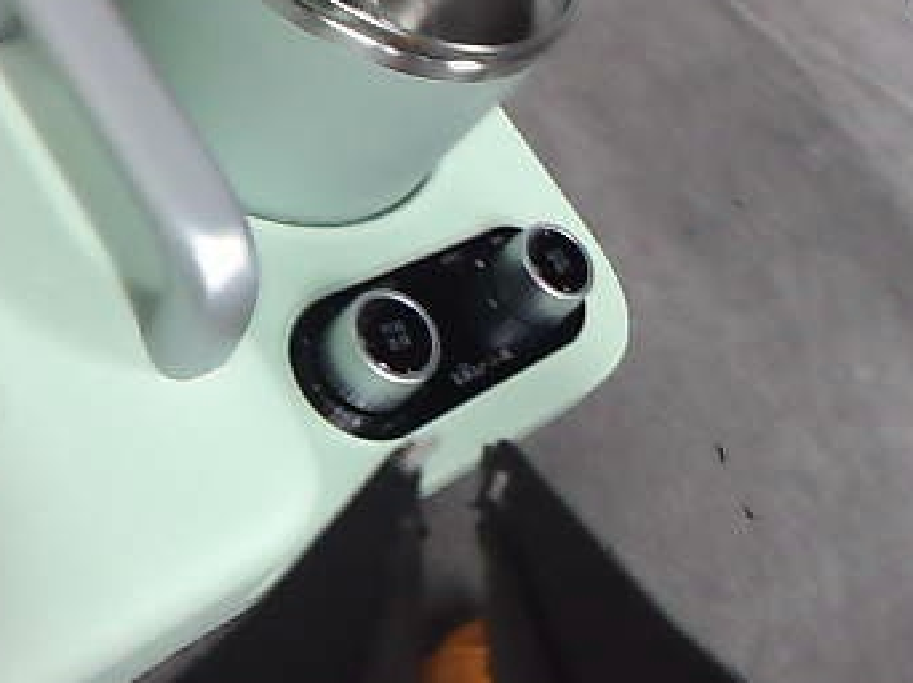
the knob at (383, 340) breadth: 3.6cm
camera depth of the knob at (383, 340): 36.2cm
